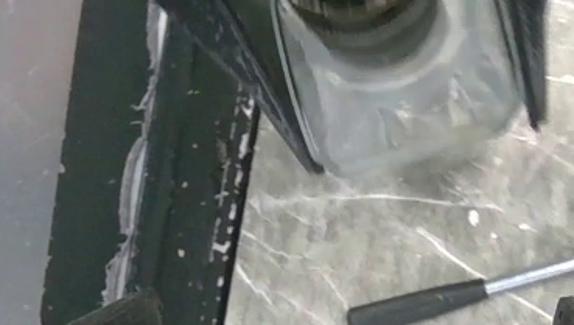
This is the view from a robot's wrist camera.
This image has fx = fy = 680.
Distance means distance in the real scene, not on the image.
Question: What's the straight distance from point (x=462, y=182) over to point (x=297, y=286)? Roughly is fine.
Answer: 5 inches

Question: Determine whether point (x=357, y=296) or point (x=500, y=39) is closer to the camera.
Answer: point (x=500, y=39)

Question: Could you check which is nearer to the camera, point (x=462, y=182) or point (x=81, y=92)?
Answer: point (x=462, y=182)

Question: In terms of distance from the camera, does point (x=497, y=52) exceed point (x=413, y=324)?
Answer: nope

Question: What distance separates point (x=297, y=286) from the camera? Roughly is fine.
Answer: 16 inches

